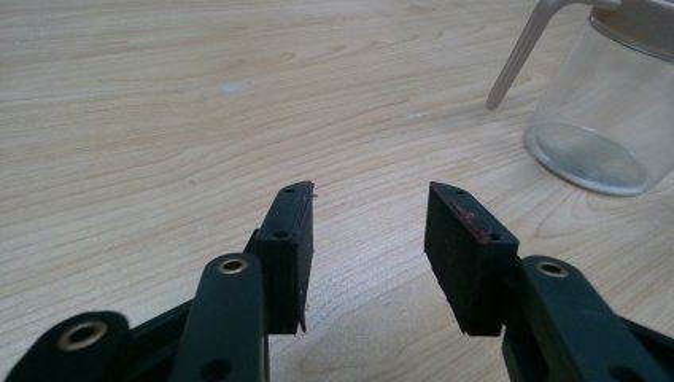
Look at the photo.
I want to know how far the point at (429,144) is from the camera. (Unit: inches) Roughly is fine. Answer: approximately 8in
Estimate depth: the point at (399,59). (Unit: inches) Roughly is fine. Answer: approximately 12in
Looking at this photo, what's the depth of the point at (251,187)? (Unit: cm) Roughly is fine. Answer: approximately 17cm
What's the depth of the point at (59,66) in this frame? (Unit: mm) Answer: approximately 236mm
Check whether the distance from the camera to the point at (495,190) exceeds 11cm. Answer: yes
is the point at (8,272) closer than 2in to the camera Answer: no
